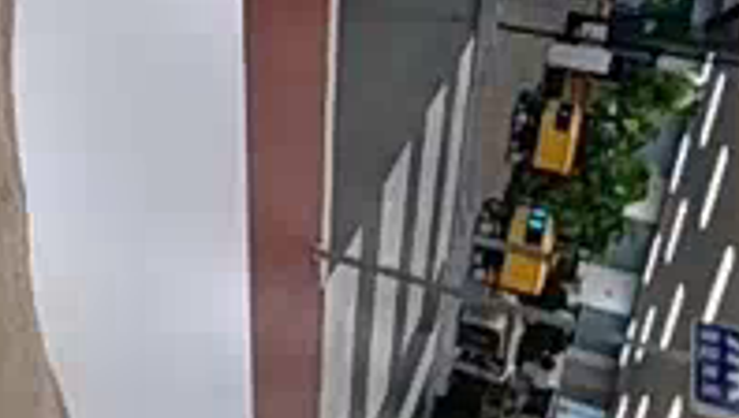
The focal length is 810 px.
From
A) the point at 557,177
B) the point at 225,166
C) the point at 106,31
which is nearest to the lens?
the point at 106,31

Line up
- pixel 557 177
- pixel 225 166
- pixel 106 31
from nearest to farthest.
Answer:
1. pixel 106 31
2. pixel 225 166
3. pixel 557 177

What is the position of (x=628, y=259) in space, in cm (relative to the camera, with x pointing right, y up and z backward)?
(450.1, -83.5, -1564.2)

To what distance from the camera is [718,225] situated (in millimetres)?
10685

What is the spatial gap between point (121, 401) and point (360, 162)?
373.2cm

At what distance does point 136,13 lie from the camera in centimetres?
40.5

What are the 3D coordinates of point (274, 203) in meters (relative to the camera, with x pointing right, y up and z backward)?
(-0.383, 0.024, -3.203)

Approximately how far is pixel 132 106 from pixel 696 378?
3.208 meters

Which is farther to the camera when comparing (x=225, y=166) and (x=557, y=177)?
(x=557, y=177)

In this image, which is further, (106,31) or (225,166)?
(225,166)

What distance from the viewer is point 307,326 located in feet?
13.239

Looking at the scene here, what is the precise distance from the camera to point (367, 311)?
5.168 m

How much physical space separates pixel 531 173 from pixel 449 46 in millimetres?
5303

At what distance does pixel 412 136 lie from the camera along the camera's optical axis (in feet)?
17.291

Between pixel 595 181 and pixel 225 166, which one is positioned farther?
pixel 595 181

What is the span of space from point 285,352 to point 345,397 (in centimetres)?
143.2

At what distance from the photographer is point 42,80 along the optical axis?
0.347 metres

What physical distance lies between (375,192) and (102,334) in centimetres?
424.4

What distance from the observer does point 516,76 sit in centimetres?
948.8

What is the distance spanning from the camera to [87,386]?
0.461m

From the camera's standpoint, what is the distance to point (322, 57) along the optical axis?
3334 millimetres

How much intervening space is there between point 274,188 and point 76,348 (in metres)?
2.740

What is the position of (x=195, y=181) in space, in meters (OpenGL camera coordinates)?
(-0.115, 0.018, -0.524)
